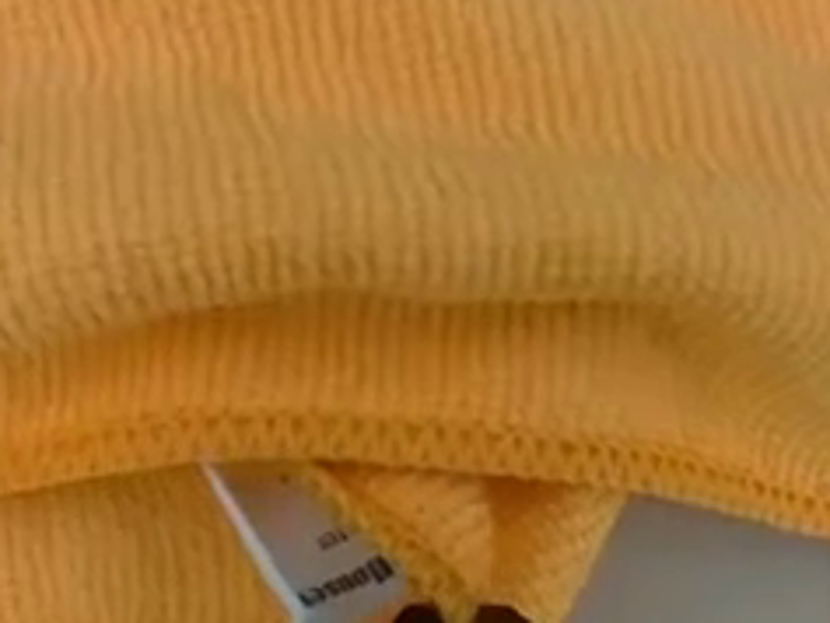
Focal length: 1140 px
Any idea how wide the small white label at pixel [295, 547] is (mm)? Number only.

10

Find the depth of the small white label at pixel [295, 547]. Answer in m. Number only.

0.112

